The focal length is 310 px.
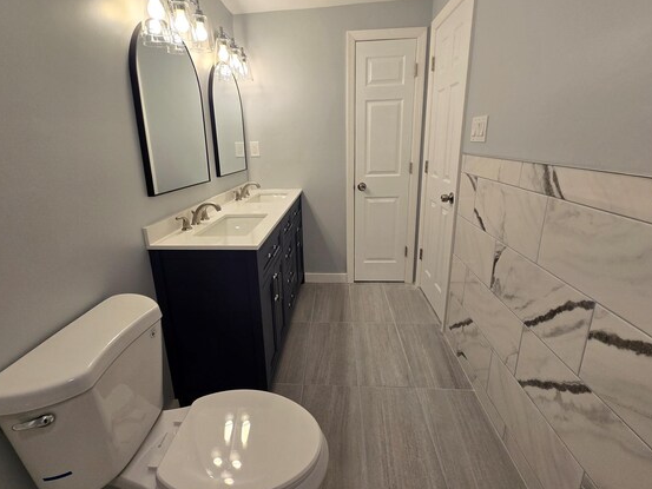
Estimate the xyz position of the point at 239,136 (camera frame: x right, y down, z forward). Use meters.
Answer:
(-0.71, -0.90, 2.48)

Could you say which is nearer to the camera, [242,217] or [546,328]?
[546,328]

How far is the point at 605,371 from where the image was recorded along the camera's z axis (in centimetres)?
88

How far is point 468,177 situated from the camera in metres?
1.72

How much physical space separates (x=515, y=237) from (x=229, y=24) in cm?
248

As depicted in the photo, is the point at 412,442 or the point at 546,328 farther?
the point at 412,442

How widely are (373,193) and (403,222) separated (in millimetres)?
376

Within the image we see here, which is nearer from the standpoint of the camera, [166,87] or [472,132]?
[166,87]

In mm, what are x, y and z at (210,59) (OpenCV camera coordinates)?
(-766, -1225, 1961)

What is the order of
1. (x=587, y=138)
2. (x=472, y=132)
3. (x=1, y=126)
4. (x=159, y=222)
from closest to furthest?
(x=1, y=126), (x=587, y=138), (x=159, y=222), (x=472, y=132)

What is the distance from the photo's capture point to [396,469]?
1336 millimetres

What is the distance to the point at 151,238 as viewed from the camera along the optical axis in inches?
52.8

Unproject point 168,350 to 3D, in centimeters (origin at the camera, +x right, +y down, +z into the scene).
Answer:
(-78, 51, 149)

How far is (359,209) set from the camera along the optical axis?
2.77m

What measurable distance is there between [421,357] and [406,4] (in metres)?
2.53

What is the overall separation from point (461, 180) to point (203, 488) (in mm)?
1797

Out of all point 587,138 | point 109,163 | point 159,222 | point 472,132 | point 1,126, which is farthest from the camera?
point 472,132

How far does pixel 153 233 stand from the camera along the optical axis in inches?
53.4

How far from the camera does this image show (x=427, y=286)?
8.57 ft

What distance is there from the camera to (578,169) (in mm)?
949

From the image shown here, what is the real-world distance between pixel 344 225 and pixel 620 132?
6.88 feet

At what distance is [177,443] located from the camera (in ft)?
2.95

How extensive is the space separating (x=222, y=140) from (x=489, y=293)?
187cm
